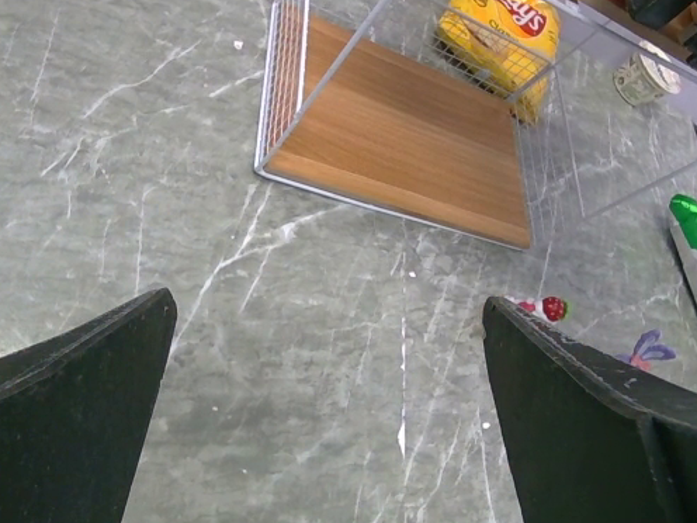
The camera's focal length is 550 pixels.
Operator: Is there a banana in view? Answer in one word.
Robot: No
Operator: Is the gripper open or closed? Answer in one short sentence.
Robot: The gripper is open.
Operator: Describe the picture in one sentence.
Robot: Two dark gripper fingers are above a grey marbled surface with a wire rack that has a wooden base, a yellow Lay's bag and a few small colorful items.
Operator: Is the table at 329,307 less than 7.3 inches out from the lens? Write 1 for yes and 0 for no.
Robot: 0
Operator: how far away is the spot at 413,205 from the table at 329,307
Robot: 5.2 inches.
